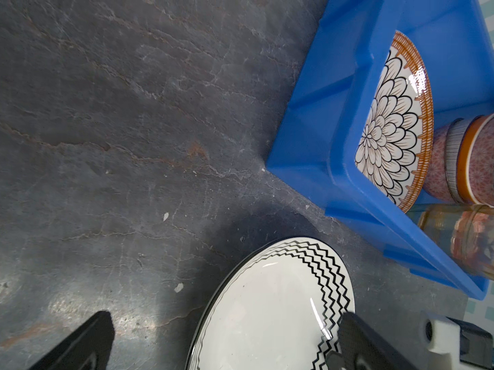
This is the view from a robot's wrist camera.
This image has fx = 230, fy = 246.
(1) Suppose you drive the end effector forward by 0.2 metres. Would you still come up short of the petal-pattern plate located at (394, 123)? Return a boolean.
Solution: true
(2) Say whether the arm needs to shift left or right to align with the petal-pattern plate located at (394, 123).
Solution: right
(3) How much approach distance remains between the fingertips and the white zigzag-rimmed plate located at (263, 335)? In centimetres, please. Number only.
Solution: 8.4
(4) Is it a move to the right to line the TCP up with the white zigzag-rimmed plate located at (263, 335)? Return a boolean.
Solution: true
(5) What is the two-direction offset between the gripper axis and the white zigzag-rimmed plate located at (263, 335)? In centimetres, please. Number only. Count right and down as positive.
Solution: [4.2, 13.1]
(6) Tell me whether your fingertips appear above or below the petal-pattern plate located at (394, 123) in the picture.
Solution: below
